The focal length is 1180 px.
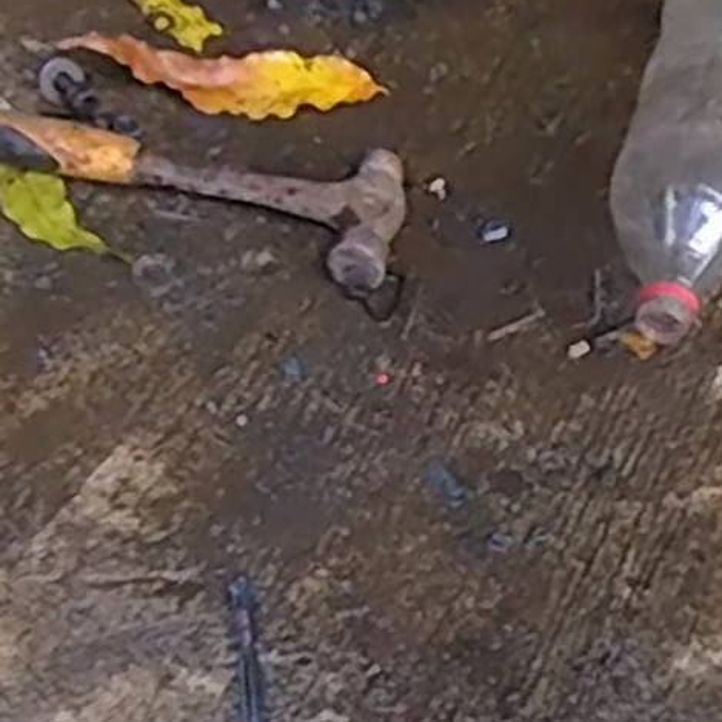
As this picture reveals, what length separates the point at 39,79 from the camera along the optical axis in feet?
2.341

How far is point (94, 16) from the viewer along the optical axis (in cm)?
76.4

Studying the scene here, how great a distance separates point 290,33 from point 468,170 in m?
0.152

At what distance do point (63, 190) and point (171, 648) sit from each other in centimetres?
27.2

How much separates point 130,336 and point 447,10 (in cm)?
33.2

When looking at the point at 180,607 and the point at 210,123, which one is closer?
the point at 180,607

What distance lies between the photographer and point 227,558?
1.831ft

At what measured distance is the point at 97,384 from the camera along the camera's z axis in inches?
24.10

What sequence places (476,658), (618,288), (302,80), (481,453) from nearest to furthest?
(476,658)
(481,453)
(618,288)
(302,80)

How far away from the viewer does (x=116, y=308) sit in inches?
25.27

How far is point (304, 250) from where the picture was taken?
0.675 meters

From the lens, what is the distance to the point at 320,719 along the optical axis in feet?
1.697

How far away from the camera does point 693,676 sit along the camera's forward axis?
0.543m

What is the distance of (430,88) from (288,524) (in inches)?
12.76

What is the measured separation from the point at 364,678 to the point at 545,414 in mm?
177

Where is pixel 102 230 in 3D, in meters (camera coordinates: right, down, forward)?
(-0.144, -0.073, 0.668)

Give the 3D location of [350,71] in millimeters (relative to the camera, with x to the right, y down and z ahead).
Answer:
(-7, -179, 748)

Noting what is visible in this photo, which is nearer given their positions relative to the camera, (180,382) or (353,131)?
(180,382)

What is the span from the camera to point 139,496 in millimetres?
574

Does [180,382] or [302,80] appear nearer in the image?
[180,382]

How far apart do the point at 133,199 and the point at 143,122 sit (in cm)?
5.5

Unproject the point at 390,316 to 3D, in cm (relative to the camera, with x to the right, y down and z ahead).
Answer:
(1.6, -2.4, 65.4)

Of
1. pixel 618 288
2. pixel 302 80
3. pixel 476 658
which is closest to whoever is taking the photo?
pixel 476 658
